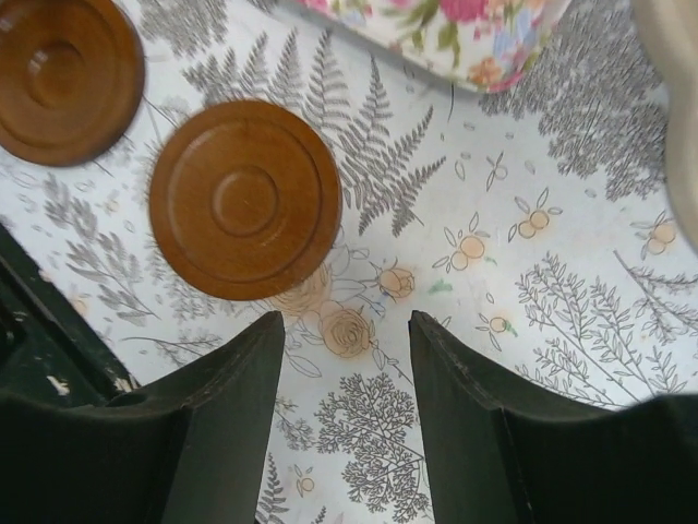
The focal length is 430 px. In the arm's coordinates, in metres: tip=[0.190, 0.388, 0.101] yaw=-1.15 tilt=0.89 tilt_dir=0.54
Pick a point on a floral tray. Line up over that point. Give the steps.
Floral tray: pixel (478, 44)
Where the gripper would land: (371, 302)
Error right in the picture ≈ 0.057 m
Error up in the picture ≈ 0.135 m
Picture right, in the arm's axes = (cos(yaw), sin(yaw)) = (cos(-1.15), sin(-1.15)) = (0.408, -0.913)
Picture up, in the arm's axes = (-sin(yaw), cos(yaw)) = (0.913, 0.408)
Move = error right × picture right + error up × picture up = 0.057 × (0.408, -0.913) + 0.135 × (0.913, 0.408) = (0.147, 0.003) m
New position = tip + move = (0.190, 0.388) + (0.147, 0.003) = (0.337, 0.391) m
Length of the move = √(0.147² + 0.003²) = 0.147 m
Already lined up (within 0.02 m)? 0.147 ≥ 0.02, so no
